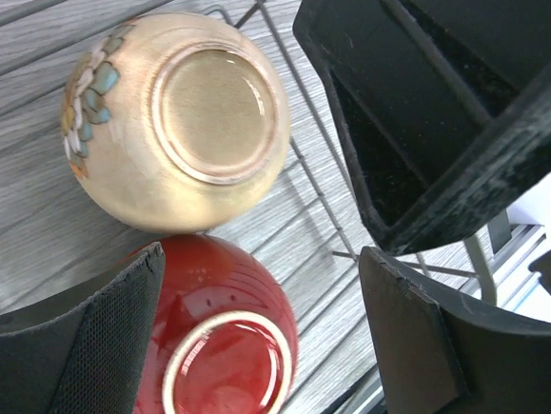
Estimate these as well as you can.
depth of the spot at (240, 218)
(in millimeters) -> ~255 millimeters.
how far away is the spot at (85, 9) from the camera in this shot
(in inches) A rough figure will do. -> ~8 inches.
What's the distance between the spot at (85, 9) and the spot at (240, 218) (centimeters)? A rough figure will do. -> ~15 centimeters.
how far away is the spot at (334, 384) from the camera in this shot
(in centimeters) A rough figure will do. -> ~30 centimeters.
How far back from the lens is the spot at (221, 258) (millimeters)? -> ~191 millimeters.
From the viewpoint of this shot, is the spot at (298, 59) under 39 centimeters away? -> Yes.
